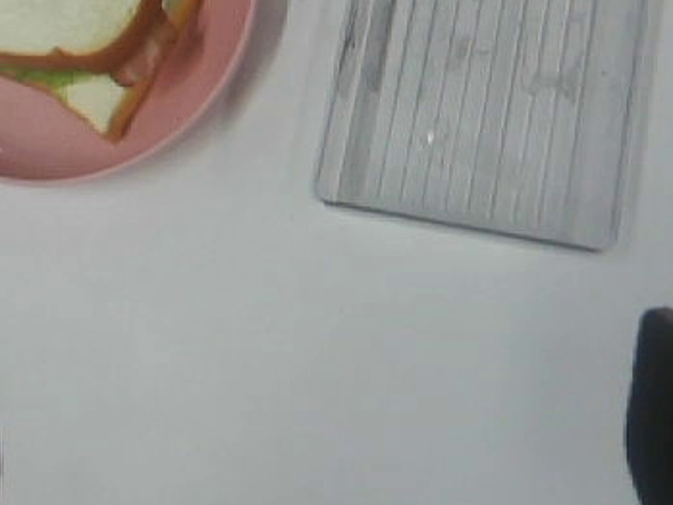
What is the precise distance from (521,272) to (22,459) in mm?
254

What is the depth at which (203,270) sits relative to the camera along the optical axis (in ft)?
1.558

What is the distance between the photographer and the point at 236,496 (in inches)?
18.19

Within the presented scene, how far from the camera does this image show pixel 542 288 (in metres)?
0.463

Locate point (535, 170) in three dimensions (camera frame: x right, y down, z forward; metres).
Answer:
(0.096, -0.040, 0.469)

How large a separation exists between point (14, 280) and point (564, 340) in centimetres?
26.8

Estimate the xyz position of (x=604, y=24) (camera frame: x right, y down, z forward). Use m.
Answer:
(0.132, -0.113, 0.474)

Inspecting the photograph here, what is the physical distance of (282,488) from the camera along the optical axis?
46.1cm

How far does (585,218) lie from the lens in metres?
0.465

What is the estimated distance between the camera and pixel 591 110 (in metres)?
0.470

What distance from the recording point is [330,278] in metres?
0.470

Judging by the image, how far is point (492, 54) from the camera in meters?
0.476

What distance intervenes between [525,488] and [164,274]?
19.4 cm

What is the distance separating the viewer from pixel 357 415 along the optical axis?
46.2 centimetres

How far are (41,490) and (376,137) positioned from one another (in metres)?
0.233

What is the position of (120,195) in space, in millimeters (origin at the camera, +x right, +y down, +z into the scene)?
(-109, -29, 482)

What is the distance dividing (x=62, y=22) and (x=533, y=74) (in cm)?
22.8

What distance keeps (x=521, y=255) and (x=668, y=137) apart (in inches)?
3.55
